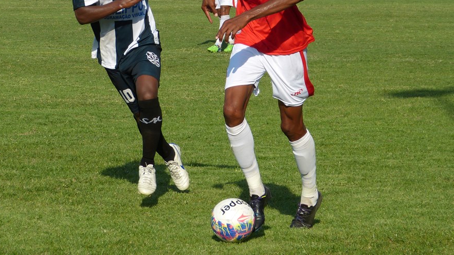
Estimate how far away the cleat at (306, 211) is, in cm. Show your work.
Endpoints: (318, 191), (302, 228)
Real span ~ 21.5 cm
Span in the image = sqrt((318 - 302)**2 + (228 - 191)**2) = 40 px
Focal length ~ 2270 px
Distance from the camera = focal length * real span / span in the image = 2270 * 21.5 / 40 = 1220.1 cm
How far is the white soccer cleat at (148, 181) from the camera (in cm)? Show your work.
Endpoints: (149, 164), (148, 195)
Real span ~ 17.7 cm
Span in the image = sqrt((149 - 148)**2 + (195 - 164)**2) = 31 px
Distance from the camera = focal length * real span / span in the image = 2270 * 17.7 / 31 = 1296.1 cm
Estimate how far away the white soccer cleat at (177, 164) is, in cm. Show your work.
Endpoints: (169, 143), (184, 190)
Real span ~ 29.9 cm
Span in the image = sqrt((184 - 169)**2 + (190 - 143)**2) = 49 px
Distance from the camera = focal length * real span / span in the image = 2270 * 29.9 / 49 = 1385.2 cm
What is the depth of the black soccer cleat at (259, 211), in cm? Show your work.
Endpoints: (264, 185), (254, 231)
Real span ~ 24.9 cm
Span in the image = sqrt((264 - 254)**2 + (231 - 185)**2) = 47 px
Distance from the camera = focal length * real span / span in the image = 2270 * 24.9 / 47 = 1202.6 cm
